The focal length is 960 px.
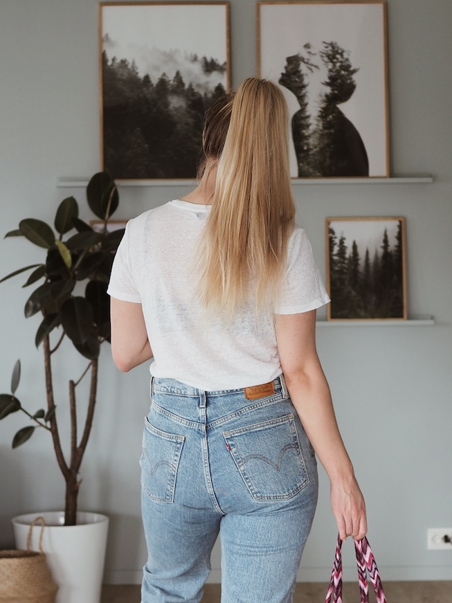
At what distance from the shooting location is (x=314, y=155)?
12.2 feet

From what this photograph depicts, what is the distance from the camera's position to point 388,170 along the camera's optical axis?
147 inches

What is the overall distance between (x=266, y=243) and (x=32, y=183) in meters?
2.23

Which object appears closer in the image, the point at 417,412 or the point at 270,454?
the point at 270,454

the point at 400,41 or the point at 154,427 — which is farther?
the point at 400,41

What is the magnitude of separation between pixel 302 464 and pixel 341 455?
0.25 feet

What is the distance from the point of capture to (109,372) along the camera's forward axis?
3747 mm

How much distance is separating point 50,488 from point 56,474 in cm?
6

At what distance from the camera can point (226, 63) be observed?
3717mm

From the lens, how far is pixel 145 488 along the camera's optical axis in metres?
1.83

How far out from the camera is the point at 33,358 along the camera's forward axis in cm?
373

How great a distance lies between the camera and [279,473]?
5.62ft

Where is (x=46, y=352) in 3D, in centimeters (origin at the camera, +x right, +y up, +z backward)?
(-65, -18, -342)

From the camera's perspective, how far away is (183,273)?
1738 millimetres

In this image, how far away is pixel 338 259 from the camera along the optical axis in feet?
12.3

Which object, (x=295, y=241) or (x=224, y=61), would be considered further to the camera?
(x=224, y=61)

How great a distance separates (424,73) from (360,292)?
2.88 ft

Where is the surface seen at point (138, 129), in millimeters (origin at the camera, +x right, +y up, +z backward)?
(-337, 658, -3703)

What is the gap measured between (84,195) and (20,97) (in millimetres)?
448

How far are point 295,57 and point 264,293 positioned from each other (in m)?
2.23

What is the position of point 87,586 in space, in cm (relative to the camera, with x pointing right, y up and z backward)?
(-49, -101, -335)
